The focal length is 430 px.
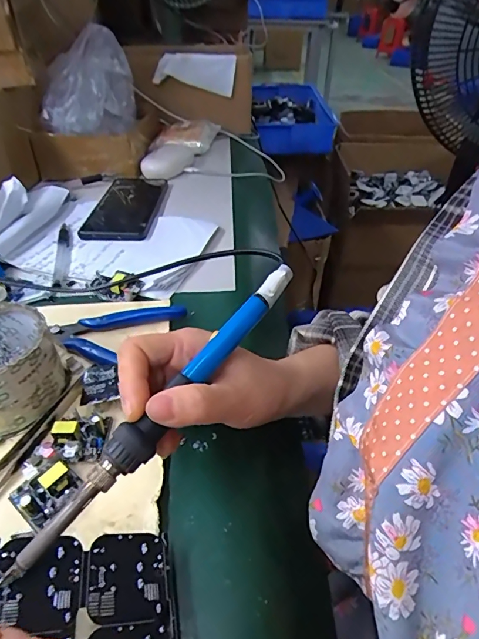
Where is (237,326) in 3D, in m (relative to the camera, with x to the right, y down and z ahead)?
(-0.001, 0.004, 0.243)

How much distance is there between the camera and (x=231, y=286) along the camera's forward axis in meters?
0.416

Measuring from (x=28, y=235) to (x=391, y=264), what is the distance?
41.32 inches

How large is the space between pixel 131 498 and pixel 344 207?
121.3 cm

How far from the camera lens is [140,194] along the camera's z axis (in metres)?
0.648

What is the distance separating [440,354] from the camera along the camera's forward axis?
189 millimetres

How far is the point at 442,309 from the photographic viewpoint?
0.196 m

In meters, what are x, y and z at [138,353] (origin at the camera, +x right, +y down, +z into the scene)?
(-0.054, 0.018, 0.227)

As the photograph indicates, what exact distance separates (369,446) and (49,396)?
0.220 m

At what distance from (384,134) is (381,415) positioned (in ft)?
4.598

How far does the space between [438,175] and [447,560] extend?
1.440 m

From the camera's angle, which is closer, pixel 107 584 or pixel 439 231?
pixel 107 584

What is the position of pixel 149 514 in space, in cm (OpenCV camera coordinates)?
(-5.2, 11.3, 24.8)

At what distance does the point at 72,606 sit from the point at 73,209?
0.461m

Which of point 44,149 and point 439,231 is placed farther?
point 44,149

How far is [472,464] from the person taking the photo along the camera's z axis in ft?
0.564

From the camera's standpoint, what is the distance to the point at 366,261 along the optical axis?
1.274 meters

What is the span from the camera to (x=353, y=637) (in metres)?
0.260

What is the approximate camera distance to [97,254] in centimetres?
46.5

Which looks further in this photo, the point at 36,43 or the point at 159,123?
the point at 159,123

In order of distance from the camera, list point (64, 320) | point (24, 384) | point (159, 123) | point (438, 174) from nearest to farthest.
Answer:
point (24, 384)
point (64, 320)
point (159, 123)
point (438, 174)

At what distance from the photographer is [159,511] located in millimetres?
248

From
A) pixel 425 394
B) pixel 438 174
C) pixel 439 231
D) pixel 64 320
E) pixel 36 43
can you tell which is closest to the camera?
pixel 425 394
